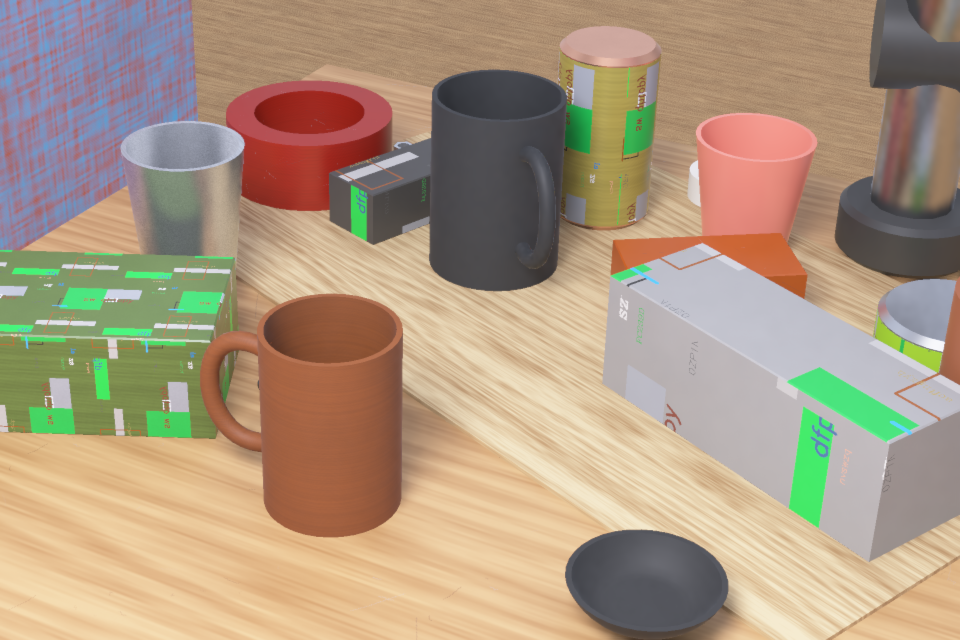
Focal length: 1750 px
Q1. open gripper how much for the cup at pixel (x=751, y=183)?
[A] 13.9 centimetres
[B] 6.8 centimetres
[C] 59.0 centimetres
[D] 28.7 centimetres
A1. [B]

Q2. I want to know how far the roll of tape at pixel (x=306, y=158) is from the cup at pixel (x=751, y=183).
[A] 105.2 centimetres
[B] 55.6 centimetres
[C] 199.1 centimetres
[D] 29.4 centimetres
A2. [D]

